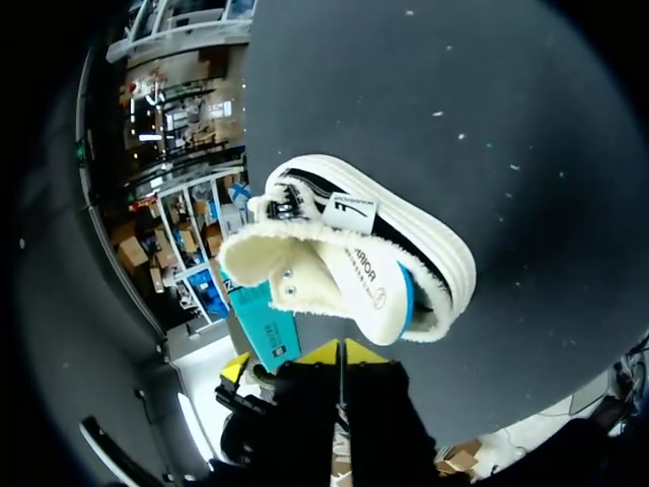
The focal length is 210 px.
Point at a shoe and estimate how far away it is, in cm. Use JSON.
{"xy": [402, 279], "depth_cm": 11.9}
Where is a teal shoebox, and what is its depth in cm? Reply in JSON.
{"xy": [271, 332], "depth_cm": 56.0}
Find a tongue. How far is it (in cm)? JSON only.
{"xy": [375, 284], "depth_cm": 13.7}
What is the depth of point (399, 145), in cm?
14.3
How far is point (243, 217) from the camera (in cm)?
233.7
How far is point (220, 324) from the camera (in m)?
3.441
